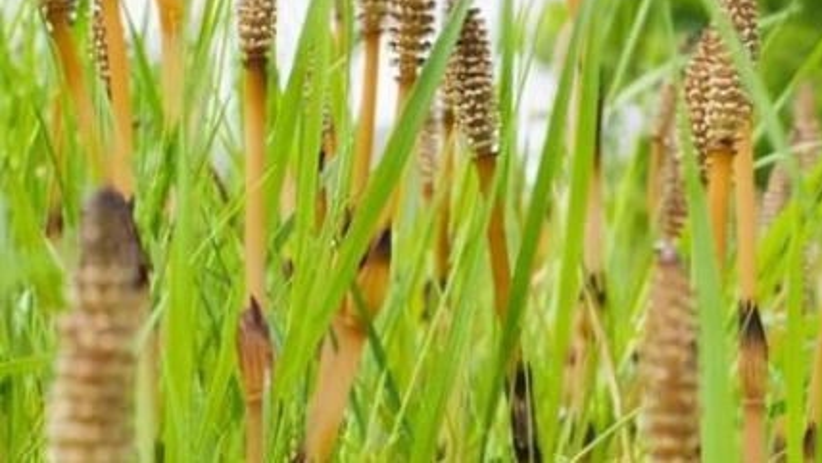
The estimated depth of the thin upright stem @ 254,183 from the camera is 22.9 inches.
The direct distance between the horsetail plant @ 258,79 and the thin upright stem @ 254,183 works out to 1.0 inches.
